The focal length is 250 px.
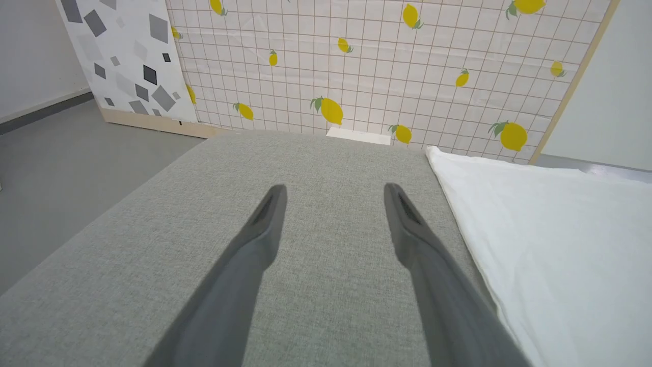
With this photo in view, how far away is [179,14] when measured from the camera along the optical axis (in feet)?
2.717

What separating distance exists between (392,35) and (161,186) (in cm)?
71.4

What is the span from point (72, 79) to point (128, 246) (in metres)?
1.789

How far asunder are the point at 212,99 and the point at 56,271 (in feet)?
3.009

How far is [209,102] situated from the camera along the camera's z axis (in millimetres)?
1008

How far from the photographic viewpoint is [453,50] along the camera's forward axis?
70.2cm

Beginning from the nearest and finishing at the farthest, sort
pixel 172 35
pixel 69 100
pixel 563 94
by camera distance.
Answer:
1. pixel 563 94
2. pixel 172 35
3. pixel 69 100

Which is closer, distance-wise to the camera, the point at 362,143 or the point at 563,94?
the point at 362,143

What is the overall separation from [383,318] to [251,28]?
89.8 cm

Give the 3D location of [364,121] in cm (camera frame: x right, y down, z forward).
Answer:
(14.4, -19.0, 89.1)

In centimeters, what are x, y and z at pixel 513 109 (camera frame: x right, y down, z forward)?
(57.6, -19.8, 74.4)

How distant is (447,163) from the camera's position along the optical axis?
33.7cm

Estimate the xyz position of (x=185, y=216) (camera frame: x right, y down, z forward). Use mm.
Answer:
(-139, 42, 251)

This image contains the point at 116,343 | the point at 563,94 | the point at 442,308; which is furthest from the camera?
the point at 563,94

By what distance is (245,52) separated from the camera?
85.3cm

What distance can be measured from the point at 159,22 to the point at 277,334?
108.9 centimetres

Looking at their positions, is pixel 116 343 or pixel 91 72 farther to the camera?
pixel 91 72

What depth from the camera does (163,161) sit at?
0.989 metres

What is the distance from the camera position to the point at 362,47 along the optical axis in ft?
2.487

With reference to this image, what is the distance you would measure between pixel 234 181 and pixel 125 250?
123 mm

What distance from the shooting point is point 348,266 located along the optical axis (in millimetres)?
201

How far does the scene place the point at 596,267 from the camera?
0.198 m
